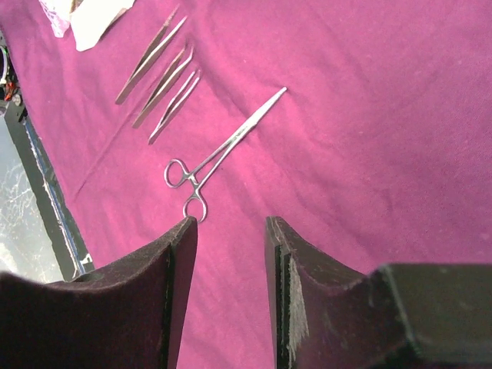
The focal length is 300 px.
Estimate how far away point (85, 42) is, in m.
0.38
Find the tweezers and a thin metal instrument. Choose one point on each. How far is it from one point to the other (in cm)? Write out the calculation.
Tweezers: pixel (183, 94), depth ≈ 30.4 cm
Thin metal instrument: pixel (187, 176), depth ≈ 30.3 cm
Gap in the image plane ≈ 8.3 cm
Depth gap = 30.4 − 30.3 = 0.1 cm
Distance = √(gap in the image plane² + depth gap²) = √(8.3² + 0.1²) = 8.3 cm
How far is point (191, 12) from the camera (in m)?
0.29
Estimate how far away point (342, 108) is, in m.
0.22
